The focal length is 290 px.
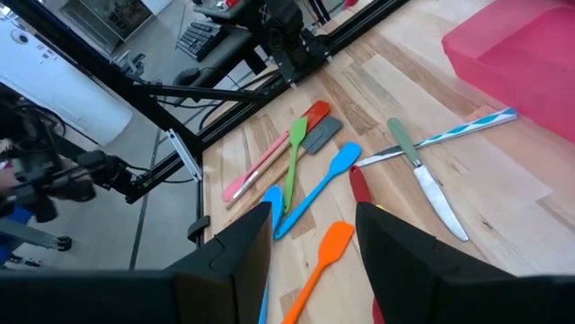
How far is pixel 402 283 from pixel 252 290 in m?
0.038

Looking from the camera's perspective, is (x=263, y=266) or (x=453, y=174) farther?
(x=453, y=174)

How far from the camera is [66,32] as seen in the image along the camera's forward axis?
55.9cm

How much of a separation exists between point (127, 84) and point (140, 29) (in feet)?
17.598

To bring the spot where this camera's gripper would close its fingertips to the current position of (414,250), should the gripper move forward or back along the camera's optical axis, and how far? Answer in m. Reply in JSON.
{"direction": "back", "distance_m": 0.041}

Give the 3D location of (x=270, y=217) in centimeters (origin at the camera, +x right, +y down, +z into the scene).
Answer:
(-0.6, 1.8, 9.6)

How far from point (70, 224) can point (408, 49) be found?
4.090m

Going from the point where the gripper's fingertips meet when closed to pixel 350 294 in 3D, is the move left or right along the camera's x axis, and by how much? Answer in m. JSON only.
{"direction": "right", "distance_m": 0.069}

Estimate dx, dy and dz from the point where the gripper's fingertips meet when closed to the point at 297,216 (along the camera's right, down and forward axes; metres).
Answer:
(0.006, 0.069, 0.368)

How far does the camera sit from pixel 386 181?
0.429 metres

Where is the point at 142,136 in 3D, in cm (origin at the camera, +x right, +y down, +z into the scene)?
(-185.3, -34.1, 369.4)

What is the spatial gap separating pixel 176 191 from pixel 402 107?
236.5 centimetres

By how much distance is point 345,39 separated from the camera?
0.697m

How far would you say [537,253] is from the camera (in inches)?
11.27

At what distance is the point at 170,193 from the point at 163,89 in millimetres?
2088

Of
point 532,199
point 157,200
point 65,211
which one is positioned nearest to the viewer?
point 532,199

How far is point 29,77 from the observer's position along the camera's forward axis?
3.413 meters

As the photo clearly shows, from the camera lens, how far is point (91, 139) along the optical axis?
422.5 cm

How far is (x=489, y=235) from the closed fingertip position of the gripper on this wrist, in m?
0.303

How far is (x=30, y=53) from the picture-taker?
3379 mm

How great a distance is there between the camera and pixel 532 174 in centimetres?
32.8

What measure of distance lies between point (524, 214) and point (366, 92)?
0.339 meters

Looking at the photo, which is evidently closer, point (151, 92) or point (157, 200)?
point (151, 92)

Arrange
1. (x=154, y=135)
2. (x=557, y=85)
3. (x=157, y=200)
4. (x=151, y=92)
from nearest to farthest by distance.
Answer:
(x=557, y=85) → (x=151, y=92) → (x=157, y=200) → (x=154, y=135)

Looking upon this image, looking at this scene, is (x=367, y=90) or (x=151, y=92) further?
(x=151, y=92)

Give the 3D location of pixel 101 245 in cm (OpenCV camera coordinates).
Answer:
(-174.8, 76.8, 270.0)

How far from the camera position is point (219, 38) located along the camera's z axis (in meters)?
1.052
